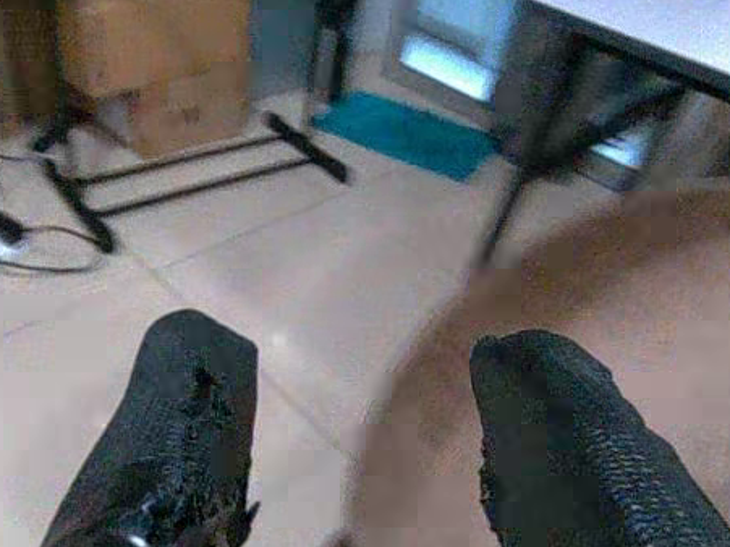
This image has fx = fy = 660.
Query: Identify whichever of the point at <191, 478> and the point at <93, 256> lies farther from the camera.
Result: the point at <93, 256>
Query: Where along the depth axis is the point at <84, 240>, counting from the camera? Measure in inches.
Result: 52.2 inches
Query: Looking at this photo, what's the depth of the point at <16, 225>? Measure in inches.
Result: 48.4 inches
